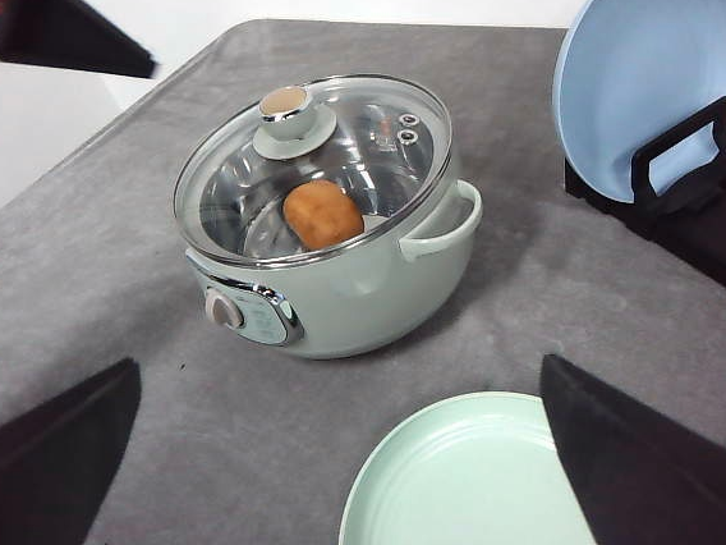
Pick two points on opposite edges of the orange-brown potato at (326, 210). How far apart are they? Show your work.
Physical span ≈ 5.9 cm
Endpoints: (291, 228), (350, 199)
Span in the image = sqrt((350 - 291)^2 + (228 - 199)^2) = 66 px
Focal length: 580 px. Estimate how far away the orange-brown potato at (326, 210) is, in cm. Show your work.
Depth = focal length * physical span / span in the image = 580 * 5.9 / 66 = 51.8 cm
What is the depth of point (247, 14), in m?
1.105
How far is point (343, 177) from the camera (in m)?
0.573
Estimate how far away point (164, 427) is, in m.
0.497
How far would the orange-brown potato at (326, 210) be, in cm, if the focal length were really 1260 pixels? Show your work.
Depth = focal length * physical span / span in the image = 1260 * 5.9 / 66 = 112.6 cm
